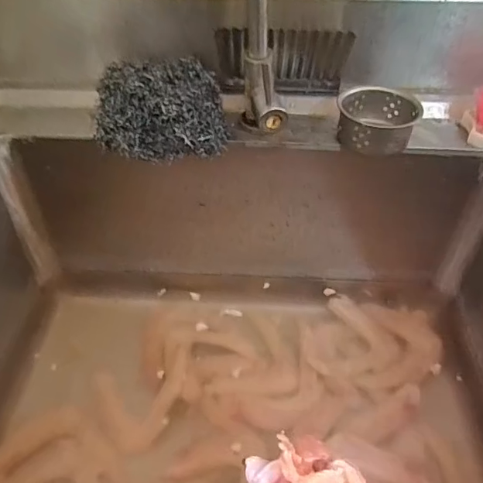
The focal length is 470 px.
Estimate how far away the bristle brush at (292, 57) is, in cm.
45.9
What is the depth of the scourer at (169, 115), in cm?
44.5
